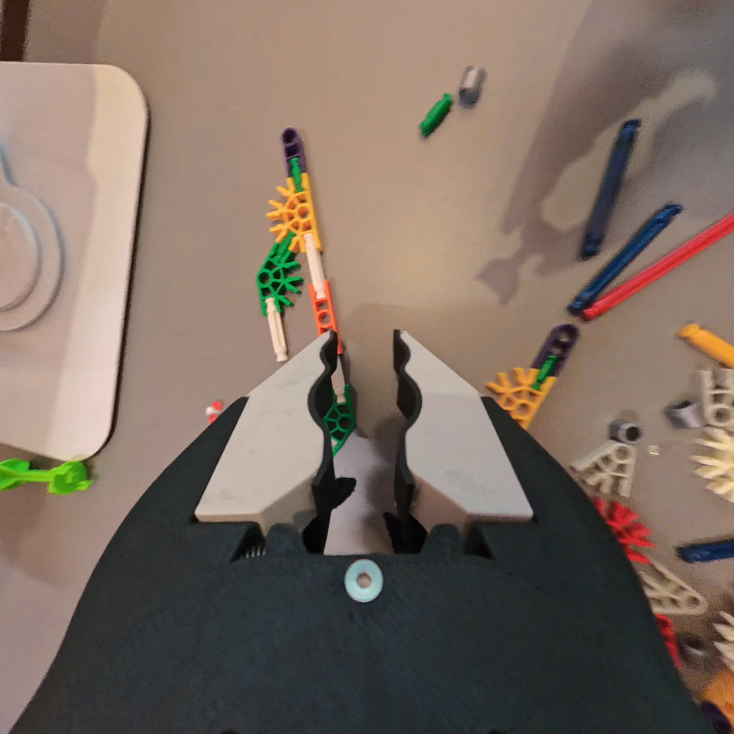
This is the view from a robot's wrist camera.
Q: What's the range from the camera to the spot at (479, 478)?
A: 7 centimetres
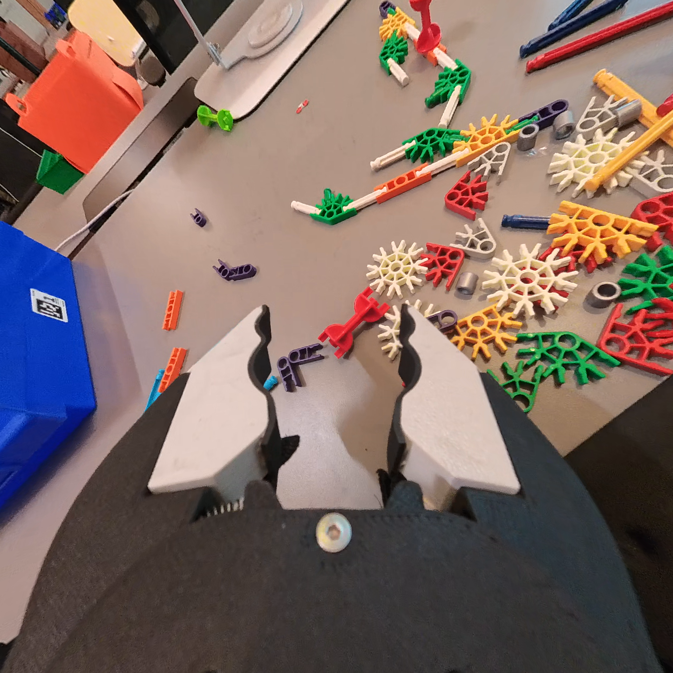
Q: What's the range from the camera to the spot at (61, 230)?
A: 45 centimetres
